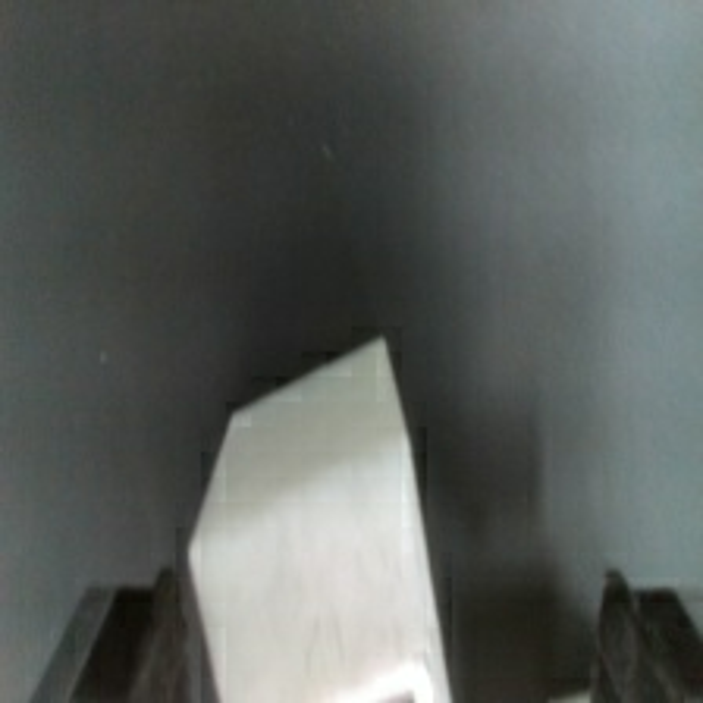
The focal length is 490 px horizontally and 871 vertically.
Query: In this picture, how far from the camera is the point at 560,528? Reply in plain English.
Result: Close to 10.2 cm.
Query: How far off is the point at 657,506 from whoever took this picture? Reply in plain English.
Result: The depth is 10.2 cm.
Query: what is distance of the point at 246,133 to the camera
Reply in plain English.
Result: The depth is 8.8 cm.
